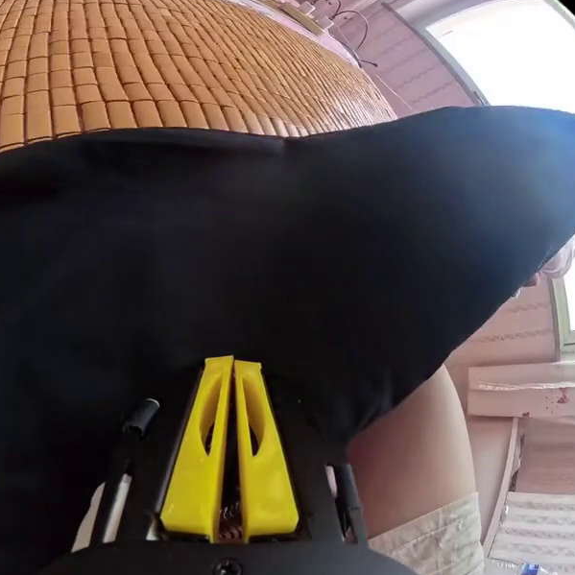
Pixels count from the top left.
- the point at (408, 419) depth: 283 millimetres.
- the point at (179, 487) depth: 52 millimetres.
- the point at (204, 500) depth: 50 millimetres.
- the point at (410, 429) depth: 272 millimetres.
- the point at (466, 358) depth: 1347 millimetres.
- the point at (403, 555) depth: 155 millimetres.
